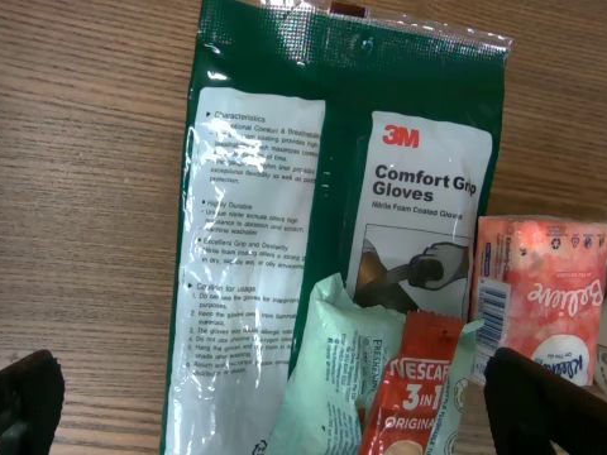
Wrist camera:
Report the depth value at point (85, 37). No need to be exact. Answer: ~16 cm
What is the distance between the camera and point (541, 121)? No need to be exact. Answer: ~20 cm
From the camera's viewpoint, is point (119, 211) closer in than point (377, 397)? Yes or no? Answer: No
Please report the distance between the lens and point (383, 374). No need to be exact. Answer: ~14 cm
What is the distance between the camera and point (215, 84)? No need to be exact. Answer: ~16 cm
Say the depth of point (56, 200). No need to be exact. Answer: ~16 cm
